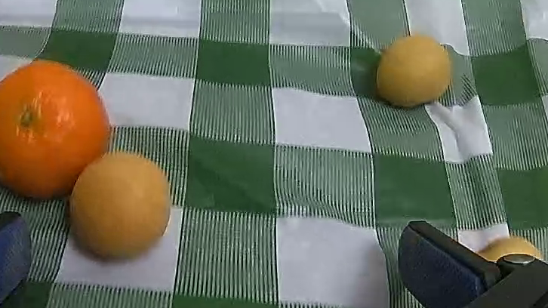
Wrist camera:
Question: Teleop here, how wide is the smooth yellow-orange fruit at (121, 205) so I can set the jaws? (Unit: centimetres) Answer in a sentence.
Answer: The breadth of the smooth yellow-orange fruit at (121, 205) is about 2.8cm.

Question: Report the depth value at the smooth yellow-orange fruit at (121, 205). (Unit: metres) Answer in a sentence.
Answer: In camera coordinates, the smooth yellow-orange fruit at (121, 205) has a depth of 0.143m.

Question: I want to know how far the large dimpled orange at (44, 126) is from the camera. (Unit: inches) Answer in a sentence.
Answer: The camera sees the large dimpled orange at (44, 126) at a depth of 5.8in.

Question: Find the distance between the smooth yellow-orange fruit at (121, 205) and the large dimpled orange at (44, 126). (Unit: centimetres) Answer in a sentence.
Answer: The segment joining the smooth yellow-orange fruit at (121, 205) and the large dimpled orange at (44, 126) has a length of 3.0cm.

